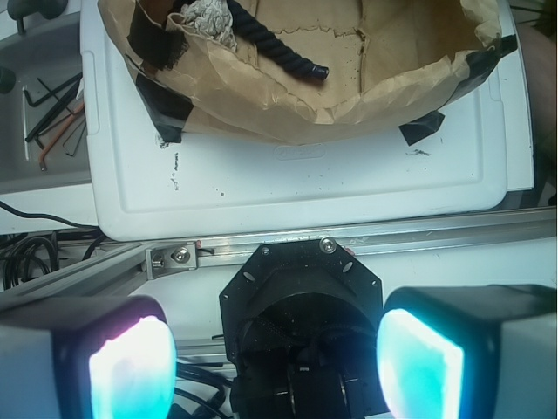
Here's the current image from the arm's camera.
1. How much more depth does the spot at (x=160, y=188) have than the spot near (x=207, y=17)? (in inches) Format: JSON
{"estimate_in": 2.2}
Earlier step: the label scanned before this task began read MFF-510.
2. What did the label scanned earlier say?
The label scanned earlier read MFF-510.
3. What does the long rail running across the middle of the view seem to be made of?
It seems to be made of silvery metal, probably aluminium.
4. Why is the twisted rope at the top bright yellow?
It isn't yellow; it's black.
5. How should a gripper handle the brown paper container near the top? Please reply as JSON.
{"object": "brown paper container", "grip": "gentle pinch on the rim", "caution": "avoid tearing the paper or spilling what is inside"}
